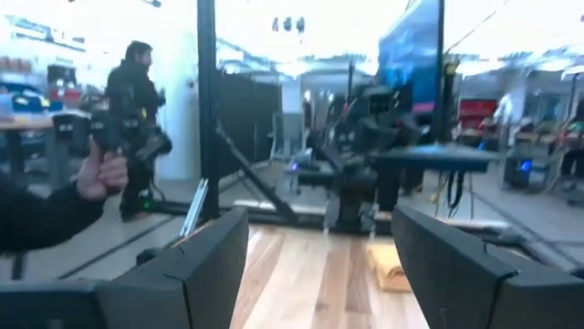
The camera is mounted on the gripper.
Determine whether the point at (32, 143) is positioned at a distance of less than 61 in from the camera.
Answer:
Nope.
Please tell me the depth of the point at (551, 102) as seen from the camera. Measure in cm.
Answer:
414.5 cm.
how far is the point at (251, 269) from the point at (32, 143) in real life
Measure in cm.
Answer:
360.8 cm.
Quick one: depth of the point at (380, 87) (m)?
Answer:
0.560 m.
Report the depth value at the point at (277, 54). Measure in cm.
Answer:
423.0 cm.
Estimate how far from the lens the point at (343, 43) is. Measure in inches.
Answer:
165.3 in.
